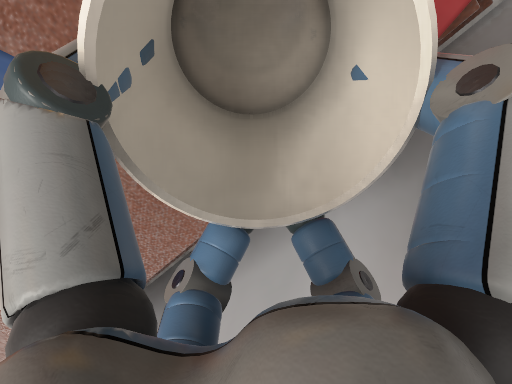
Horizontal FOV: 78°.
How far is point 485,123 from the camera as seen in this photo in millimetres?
61

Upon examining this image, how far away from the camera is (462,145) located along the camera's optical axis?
0.202ft

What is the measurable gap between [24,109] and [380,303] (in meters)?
0.073

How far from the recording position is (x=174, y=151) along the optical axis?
11.6 centimetres

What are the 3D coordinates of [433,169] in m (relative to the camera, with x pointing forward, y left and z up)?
(0.065, -0.037, 0.005)

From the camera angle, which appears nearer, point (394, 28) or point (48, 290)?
point (48, 290)

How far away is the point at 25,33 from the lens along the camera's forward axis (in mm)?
247

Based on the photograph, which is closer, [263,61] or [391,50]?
[391,50]

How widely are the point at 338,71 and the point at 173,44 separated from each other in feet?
0.266

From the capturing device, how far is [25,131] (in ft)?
0.200

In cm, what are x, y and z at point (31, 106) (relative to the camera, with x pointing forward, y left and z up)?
(6.4, 4.6, 1.7)

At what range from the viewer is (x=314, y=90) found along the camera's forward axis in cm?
16.2

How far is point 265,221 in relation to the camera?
107 mm

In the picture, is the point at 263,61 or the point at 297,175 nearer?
the point at 297,175

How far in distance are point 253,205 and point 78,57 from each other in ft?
0.220

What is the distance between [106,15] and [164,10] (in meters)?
0.068

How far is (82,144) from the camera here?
0.210ft

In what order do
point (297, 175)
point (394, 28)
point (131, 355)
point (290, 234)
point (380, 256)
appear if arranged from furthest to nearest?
1. point (290, 234)
2. point (380, 256)
3. point (297, 175)
4. point (394, 28)
5. point (131, 355)

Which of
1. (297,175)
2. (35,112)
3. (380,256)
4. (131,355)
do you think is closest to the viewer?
(131,355)

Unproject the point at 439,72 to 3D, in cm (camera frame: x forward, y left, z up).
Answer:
(8.1, -4.7, 3.1)

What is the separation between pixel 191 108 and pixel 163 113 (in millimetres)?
29

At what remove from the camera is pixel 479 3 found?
0.244m

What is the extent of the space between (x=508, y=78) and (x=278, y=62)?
0.377ft
